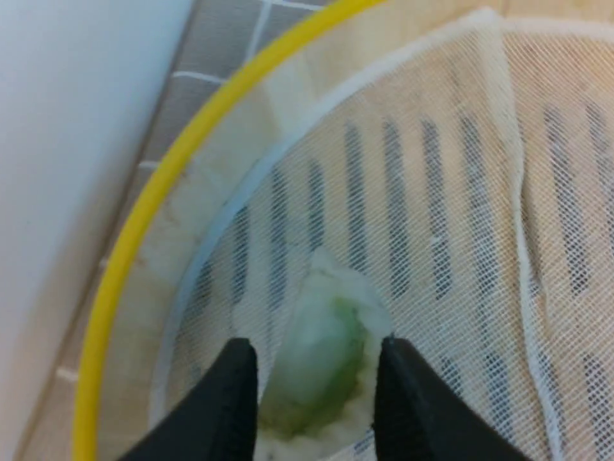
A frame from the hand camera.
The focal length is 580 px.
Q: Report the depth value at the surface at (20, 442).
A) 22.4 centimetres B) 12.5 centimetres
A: A) 22.4 centimetres
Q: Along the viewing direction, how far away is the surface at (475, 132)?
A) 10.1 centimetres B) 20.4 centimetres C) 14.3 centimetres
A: B) 20.4 centimetres
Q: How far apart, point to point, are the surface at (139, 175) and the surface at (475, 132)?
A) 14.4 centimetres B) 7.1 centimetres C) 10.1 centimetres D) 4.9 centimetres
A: A) 14.4 centimetres
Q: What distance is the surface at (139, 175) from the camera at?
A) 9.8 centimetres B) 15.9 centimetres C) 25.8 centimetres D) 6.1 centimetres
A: C) 25.8 centimetres
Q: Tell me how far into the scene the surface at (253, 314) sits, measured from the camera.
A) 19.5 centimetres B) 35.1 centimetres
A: A) 19.5 centimetres
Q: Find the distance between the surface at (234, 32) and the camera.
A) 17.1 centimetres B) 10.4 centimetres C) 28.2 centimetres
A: C) 28.2 centimetres
